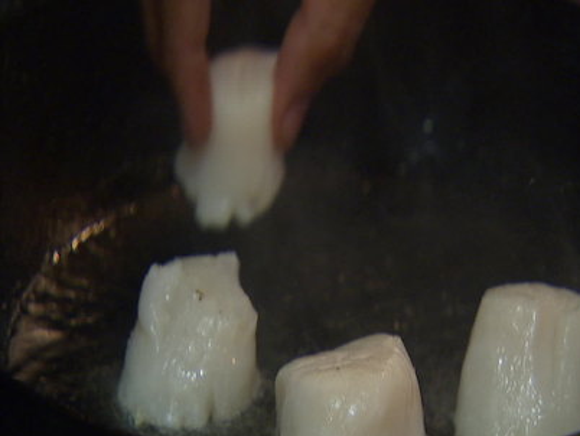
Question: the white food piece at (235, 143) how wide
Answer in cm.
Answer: 2.6 centimetres

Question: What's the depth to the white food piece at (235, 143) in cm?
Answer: 39.1 centimetres

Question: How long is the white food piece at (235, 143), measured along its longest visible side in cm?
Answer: 4.8 centimetres

